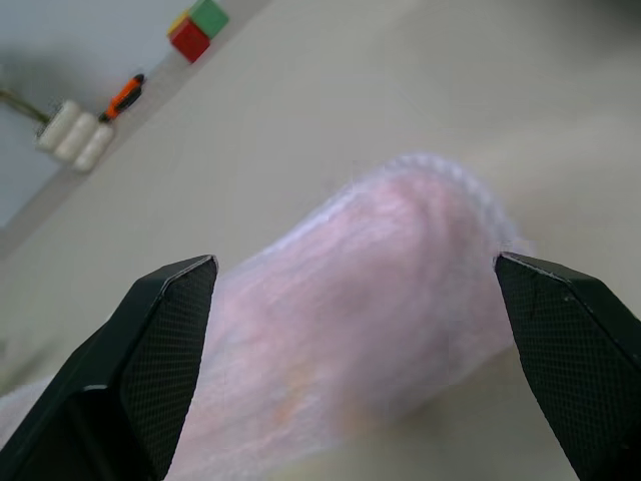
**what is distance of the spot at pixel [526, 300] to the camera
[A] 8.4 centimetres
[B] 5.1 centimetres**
[A]

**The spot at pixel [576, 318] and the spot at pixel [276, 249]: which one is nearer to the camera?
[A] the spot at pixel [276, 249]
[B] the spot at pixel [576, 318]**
[B]

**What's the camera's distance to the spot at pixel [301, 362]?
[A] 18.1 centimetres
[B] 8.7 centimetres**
[A]

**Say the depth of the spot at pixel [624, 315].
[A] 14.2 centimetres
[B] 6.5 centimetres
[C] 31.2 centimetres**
[B]

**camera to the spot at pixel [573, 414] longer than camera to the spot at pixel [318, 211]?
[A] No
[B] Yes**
[A]

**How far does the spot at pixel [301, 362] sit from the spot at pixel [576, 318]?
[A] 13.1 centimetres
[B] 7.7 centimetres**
[A]

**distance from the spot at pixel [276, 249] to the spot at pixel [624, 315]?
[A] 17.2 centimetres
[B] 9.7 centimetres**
[A]

